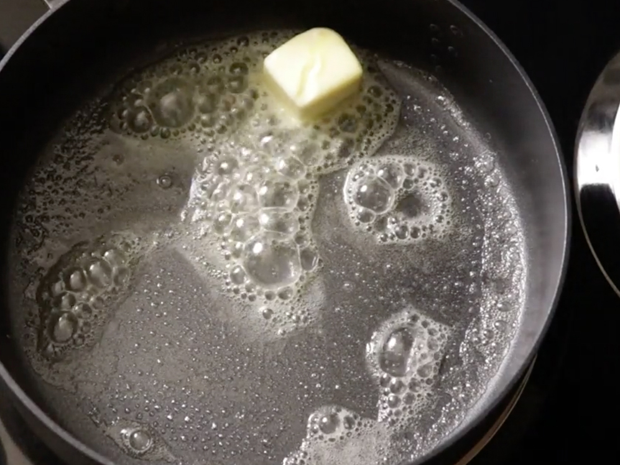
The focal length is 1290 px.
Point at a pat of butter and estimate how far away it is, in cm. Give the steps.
Position in the image: (313, 72)
Edge pixels: (265, 77), (361, 66)
Span in the image = √((361 − 265)² + (77 − 66)²) = 97 px
Physical span ≈ 2.9 cm
Depth = focal length × physical span / span in the image = 1290 × 2.9 / 97 = 38.6 cm
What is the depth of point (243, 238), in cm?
37.9
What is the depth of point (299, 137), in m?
0.40
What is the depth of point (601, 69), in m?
0.38
